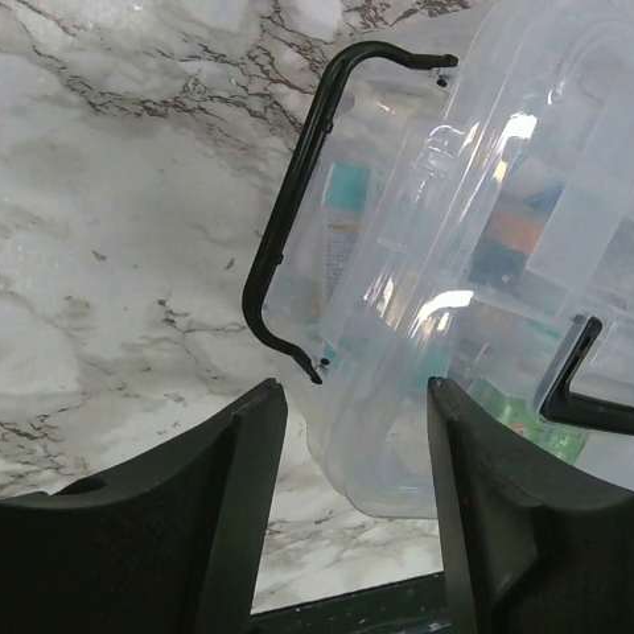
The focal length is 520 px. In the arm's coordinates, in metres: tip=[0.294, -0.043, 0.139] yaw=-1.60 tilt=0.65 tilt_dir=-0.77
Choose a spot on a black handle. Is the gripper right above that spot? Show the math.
Black handle: pixel (317, 128)
Where the gripper would land: (325, 356)
Gap right in the image ~ 0.012 m
Gap up in the image ~ 0.067 m
Image right, in the arm's axes = (cos(yaw), sin(yaw)) = (cos(-1.60), sin(-1.60)) = (-0.029, -1.000)
Image up, in the arm's axes = (-sin(yaw), cos(yaw)) = (1.000, -0.029)
Move = gap right * image right + gap up * image up = 0.012 * (-0.029, -1.000) + 0.067 * (1.000, -0.029) = (0.067, -0.014) m
New position = tip + move = (0.294, -0.043) + (0.067, -0.014) = (0.361, -0.057) m
Length of the move = sqrt(0.067**2 + (-0.014)**2) = 0.068 m
Lined up (within 0.02 m)? 0.068 >= 0.02, so no
